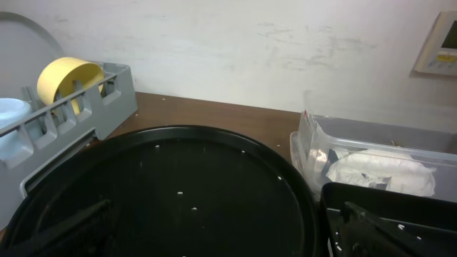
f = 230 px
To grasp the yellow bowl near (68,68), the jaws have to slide left.
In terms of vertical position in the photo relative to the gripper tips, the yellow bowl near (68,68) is further up.
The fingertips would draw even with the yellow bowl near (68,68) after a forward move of 0.32 meters.
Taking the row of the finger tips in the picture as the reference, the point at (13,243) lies below it.
